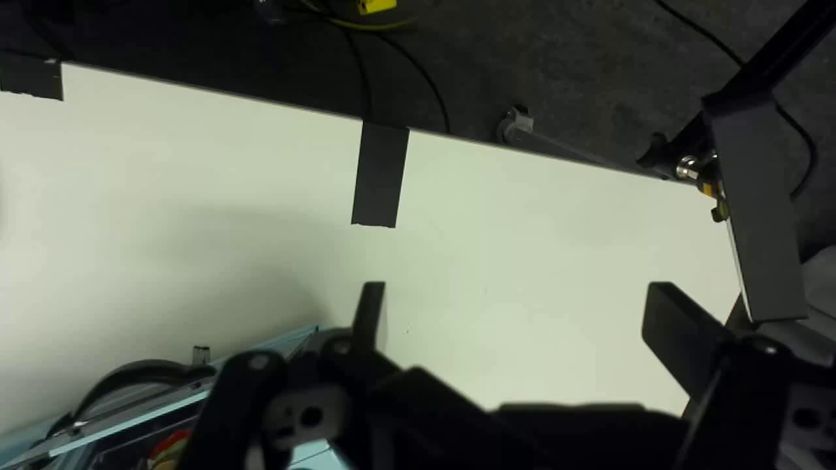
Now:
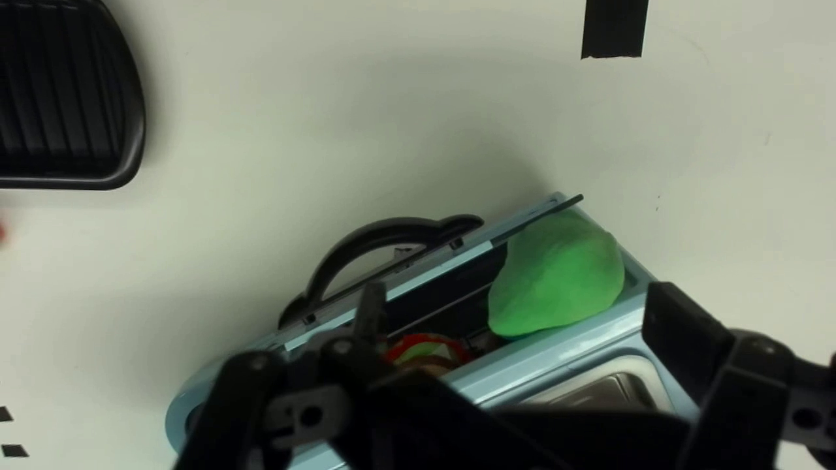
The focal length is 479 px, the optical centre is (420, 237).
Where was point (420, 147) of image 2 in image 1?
[220, 273]
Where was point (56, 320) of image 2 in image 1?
out of view
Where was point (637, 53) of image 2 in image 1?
[392, 225]
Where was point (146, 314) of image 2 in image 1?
out of view
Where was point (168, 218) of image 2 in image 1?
out of view
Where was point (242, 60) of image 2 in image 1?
[68, 194]
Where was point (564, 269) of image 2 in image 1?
hidden
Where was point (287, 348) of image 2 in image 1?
[51, 454]
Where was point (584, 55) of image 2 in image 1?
[353, 221]
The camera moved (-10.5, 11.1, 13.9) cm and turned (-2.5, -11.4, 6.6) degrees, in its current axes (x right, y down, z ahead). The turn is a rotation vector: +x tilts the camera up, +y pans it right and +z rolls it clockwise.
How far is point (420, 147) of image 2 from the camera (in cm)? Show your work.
In image 1: (220, 273)
Lens distortion: small
With the camera's turn undone = (220, 273) rotated by (2.5, 11.4, -6.6) degrees = (329, 267)
Parallax in y = 267 - 147 = 120 px
Pixels from centre = 267 - 237 = 30 px
Depth = (focal length * move down - pixels from centre * move ahead) / parallax = (479 * 11.1 - 30 * 13.9) / 120 = (5316.9 - 417) / 120 = 4899.9 / 120 = 40.8 cm
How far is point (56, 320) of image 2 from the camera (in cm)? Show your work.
In image 1: out of view, so can't triangulate
Depth by eye ≈ 46.4 cm
